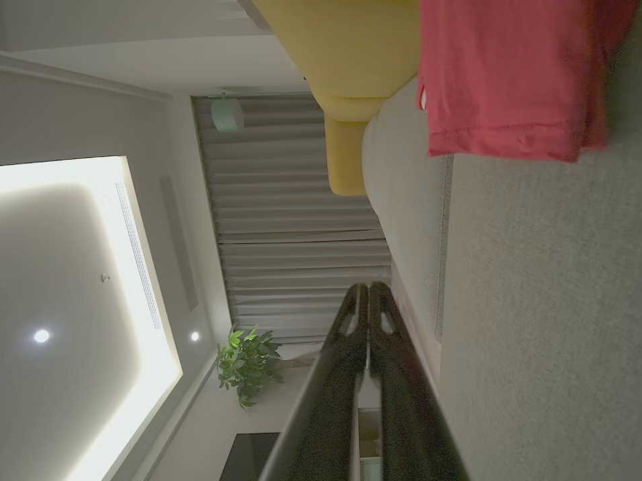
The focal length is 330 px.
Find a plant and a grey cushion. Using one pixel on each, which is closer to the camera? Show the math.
Plant: at (247, 358), depth ~ 341.3 cm
Grey cushion: at (408, 178), depth ~ 66.8 cm
Comparison: 66.8 < 341.3
Answer: grey cushion
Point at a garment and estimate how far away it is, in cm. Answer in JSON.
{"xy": [517, 54], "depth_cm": 14.2}
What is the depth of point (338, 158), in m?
2.764
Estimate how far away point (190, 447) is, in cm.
295.3
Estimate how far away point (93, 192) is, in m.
2.517
